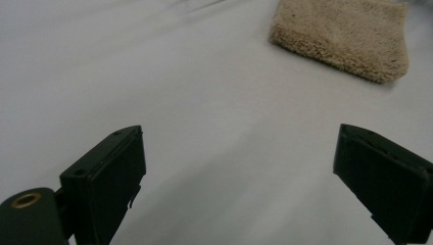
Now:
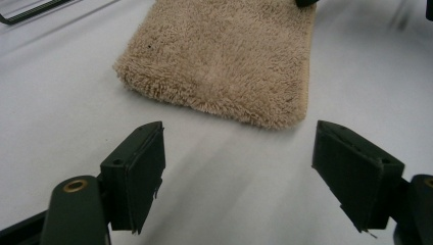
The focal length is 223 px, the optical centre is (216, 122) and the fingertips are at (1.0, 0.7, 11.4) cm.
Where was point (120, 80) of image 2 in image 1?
[273, 34]
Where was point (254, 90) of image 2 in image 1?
[368, 51]
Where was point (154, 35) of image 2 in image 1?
[293, 10]
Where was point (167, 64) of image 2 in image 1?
[307, 27]
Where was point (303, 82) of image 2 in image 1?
[403, 51]
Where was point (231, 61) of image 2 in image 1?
[348, 33]
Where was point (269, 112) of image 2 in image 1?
[379, 66]
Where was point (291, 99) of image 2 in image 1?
[395, 60]
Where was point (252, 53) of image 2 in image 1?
[362, 30]
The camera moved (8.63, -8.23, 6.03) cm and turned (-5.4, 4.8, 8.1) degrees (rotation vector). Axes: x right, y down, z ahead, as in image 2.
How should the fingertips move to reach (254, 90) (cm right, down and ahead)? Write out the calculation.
Same point in image 1: (368, 51)
Lens distortion: small
With the camera's turn undone = (368, 51) rotated by (5.4, -4.8, -8.1) degrees = (335, 12)
Shift in x = 335 - 254 = 81 px
Pixels from centre = 335 - 216 = 119 px
Depth = (focal length * move right - pixels from centre * move ahead) / shift = (223 * 8.63 - 119 * 6.03) / 81 = (1924.49 - 717.57) / 81 = 1206.92 / 81 = 14.9 cm
Right of the camera = (x - centre x) * depth / focal length = (254 - 216) * 14.9 / 223 = 2.5 cm
Down from the camera = (y - centre y) * depth / focal length = (90 - 122) * 14.9 / 223 = -2.1 cm
Offset = (right, down, depth) - fingertips = (2.5, -2.1, 14.9) - (1.0, 0.7, 11.4) = (1.5, -2.8, 3.5) cm
Between the fingers? no
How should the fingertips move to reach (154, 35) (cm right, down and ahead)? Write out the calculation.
Same point in image 1: (293, 10)
Lens distortion: small
With the camera's turn undone = (293, 10) rotated by (5.4, -4.8, -8.1) degrees = (258, -24)
Shift in x = 258 - 154 = 104 px
Pixels from centre = 258 - 216 = 42 px
Depth = (focal length * move right - pixels from centre * move ahead) / shift = (223 * 8.63 - 42 * 6.03) / 104 = (1924.49 - 253.26) / 104 = 1671.23 / 104 = 16.1 cm
Right of the camera = (x - centre x) * depth / focal length = (154 - 216) * 16.1 / 223 = -4.5 cm
Down from the camera = (y - centre y) * depth / focal length = (35 - 122) * 16.1 / 223 = -6.3 cm
Offset = (right, down, depth) - fingertips = (-4.5, -6.3, 16.1) - (1.0, 0.7, 11.4) = (-5.5, -7.0, 4.7) cm
Between the fingers? no
